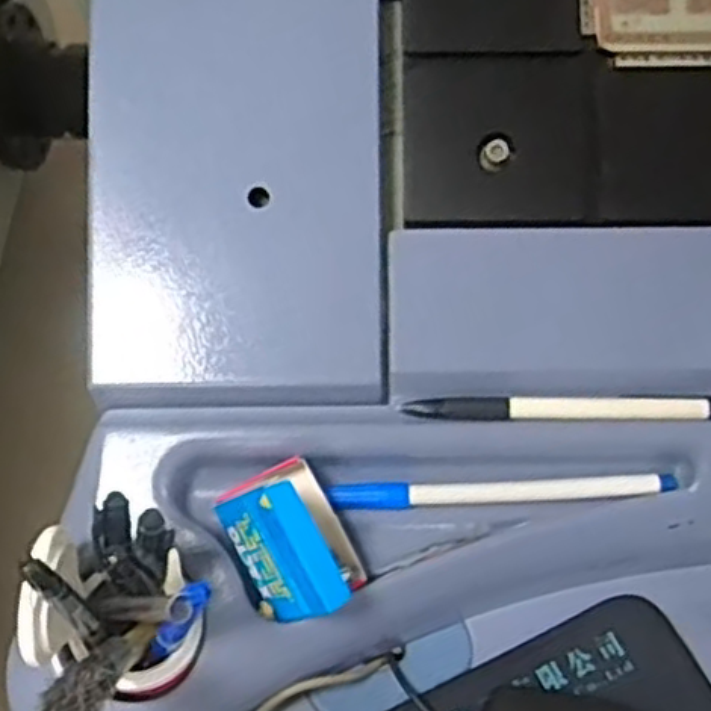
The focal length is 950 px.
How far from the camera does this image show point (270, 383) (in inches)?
16.05

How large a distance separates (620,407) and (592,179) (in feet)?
0.318

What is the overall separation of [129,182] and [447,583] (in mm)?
222

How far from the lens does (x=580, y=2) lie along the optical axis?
0.428 metres

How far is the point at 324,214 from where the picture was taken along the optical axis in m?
0.411

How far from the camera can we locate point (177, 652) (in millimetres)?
368

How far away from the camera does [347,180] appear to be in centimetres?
41.1

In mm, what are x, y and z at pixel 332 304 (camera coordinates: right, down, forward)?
(-10, -20, 408)

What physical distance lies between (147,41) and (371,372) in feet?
0.557

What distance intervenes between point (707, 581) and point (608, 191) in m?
0.180

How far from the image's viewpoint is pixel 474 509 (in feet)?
1.341

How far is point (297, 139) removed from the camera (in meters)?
0.415

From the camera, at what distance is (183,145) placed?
42.0 centimetres

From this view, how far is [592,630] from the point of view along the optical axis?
16.33 inches

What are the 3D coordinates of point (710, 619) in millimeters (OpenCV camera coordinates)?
(161, 119, 417)

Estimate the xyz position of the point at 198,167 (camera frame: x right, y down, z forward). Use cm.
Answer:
(-6.6, -7.8, 41.9)

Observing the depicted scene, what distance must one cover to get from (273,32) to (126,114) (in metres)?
0.071

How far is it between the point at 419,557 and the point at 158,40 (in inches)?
9.68
